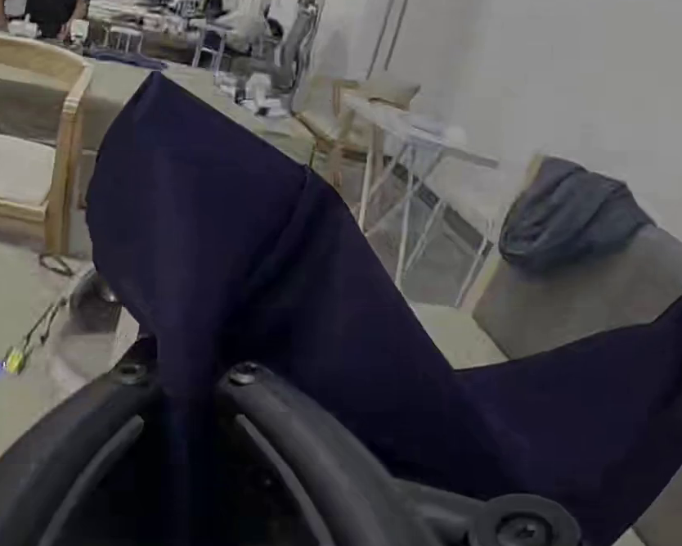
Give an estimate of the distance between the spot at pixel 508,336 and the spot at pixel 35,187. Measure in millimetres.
1093 mm
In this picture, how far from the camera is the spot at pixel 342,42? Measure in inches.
136.6 in
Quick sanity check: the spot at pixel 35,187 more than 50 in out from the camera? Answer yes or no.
no
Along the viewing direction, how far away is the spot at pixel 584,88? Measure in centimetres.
222.4 cm
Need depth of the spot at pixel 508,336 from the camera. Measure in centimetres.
98.9 cm
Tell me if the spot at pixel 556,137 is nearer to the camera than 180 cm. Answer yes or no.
no
